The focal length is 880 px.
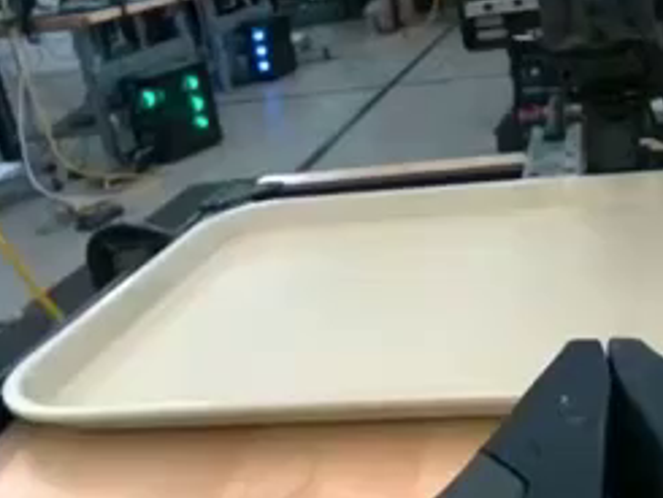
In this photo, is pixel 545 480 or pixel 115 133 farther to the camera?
pixel 115 133

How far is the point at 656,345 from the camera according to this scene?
18.38 inches

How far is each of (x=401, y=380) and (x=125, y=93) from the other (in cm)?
468.6

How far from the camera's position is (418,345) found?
21.02 inches

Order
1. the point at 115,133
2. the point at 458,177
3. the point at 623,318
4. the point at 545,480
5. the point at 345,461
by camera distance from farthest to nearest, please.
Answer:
1. the point at 115,133
2. the point at 458,177
3. the point at 623,318
4. the point at 345,461
5. the point at 545,480

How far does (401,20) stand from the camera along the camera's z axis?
19.940 ft

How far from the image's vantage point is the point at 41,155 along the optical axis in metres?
4.994

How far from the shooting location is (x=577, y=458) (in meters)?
0.072

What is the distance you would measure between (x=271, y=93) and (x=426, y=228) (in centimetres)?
533.9

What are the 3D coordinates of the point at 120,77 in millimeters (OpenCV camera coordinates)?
(-1083, -914, 4973)

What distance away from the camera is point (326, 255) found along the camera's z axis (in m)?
0.719

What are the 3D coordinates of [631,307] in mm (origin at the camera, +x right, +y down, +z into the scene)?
(183, 36, 514)

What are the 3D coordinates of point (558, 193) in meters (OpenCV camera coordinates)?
(0.188, -0.046, 0.707)

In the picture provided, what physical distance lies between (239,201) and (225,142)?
424.0 centimetres

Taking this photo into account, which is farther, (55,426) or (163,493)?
(55,426)

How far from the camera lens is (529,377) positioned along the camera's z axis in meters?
0.470

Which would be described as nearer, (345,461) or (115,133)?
(345,461)

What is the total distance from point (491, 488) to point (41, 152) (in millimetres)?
5188

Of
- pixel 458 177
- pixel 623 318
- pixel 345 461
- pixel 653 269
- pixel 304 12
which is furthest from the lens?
pixel 304 12

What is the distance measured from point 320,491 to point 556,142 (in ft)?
1.625

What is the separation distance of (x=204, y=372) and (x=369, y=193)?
0.878 feet

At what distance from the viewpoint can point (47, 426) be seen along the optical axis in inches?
21.84

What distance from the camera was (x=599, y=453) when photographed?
7.2 cm
